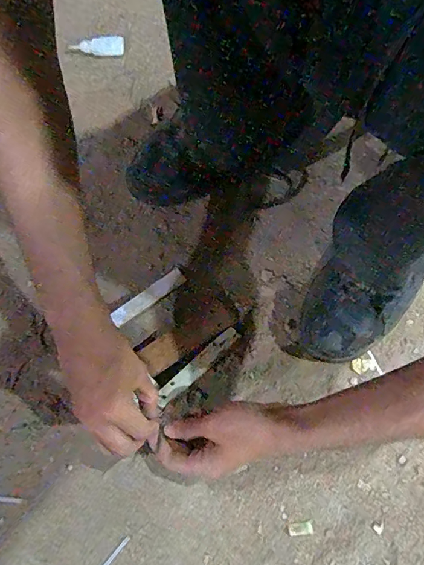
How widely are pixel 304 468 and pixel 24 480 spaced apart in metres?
0.308

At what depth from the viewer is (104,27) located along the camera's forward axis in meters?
0.622

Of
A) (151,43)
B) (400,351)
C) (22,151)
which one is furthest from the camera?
(151,43)

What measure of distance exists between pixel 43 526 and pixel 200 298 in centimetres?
30.0

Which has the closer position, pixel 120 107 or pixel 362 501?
pixel 362 501

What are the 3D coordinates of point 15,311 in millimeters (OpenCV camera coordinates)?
(-241, 35, 496)

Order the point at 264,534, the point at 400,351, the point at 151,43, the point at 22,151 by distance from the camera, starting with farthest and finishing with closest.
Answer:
the point at 151,43 > the point at 22,151 > the point at 400,351 > the point at 264,534

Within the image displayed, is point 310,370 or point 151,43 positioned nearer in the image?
point 310,370

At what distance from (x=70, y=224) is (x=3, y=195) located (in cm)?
9.7

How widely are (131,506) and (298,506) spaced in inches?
7.06

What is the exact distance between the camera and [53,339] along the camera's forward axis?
1.590 ft

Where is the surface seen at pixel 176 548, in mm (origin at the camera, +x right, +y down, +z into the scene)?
(-38, 278, 424)

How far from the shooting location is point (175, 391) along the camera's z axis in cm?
44.2

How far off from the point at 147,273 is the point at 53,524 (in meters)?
0.292

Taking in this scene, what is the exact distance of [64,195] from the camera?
53.4cm

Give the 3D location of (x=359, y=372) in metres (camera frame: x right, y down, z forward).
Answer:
(0.173, 0.106, 0.477)

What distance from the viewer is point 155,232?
1.700 ft

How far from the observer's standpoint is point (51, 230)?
20.79 inches

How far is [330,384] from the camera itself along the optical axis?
474 mm

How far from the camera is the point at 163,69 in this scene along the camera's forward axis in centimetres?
59.3

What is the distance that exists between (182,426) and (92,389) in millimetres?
119

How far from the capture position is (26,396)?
46.6cm
